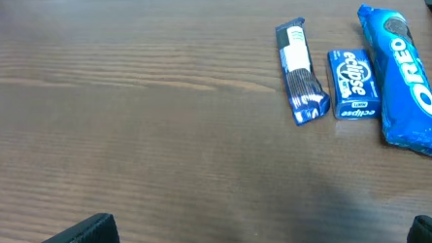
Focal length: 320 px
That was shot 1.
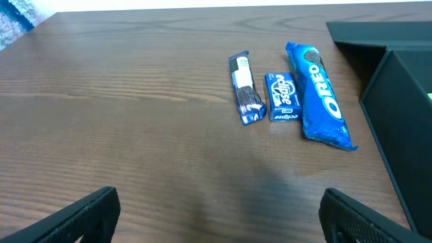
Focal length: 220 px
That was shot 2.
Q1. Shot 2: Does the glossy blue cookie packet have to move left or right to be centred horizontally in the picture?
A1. Left.

